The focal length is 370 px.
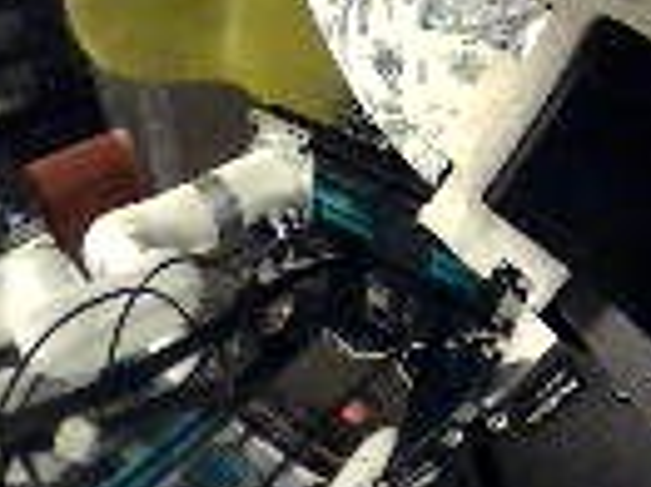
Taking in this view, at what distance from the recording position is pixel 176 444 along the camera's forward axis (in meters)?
0.61

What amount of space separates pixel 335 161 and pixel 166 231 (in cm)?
24.7

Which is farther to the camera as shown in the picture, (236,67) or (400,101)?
(236,67)

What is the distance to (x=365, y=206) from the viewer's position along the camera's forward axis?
21.41 inches

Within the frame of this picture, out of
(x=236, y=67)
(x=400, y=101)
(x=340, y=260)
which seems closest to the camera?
(x=400, y=101)

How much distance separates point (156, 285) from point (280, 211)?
25.3 centimetres

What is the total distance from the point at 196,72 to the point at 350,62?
68.1 centimetres

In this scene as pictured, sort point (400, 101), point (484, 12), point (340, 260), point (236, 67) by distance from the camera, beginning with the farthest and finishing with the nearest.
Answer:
point (236, 67) → point (340, 260) → point (400, 101) → point (484, 12)

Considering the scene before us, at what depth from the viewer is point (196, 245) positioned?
19.44 inches

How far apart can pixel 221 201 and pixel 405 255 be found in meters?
0.27

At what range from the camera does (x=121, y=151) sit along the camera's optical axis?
2.68 meters

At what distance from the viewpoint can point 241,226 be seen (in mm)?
535

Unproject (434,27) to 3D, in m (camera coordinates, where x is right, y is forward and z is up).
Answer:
(0.095, 0.287, 0.188)

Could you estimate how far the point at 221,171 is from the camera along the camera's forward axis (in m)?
0.54

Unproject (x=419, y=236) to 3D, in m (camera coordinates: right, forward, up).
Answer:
(0.127, 0.507, 0.008)

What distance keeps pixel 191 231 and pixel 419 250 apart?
30.7 centimetres

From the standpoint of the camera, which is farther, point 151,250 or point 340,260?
point 340,260

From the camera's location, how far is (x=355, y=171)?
1.712 feet

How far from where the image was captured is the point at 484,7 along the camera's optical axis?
25.1 centimetres

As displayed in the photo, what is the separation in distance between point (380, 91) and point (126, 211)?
0.34 metres

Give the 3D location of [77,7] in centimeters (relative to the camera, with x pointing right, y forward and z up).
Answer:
(-54.8, 62.3, 46.3)

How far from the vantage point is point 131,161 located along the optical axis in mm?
2738

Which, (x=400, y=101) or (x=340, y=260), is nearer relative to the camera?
(x=400, y=101)
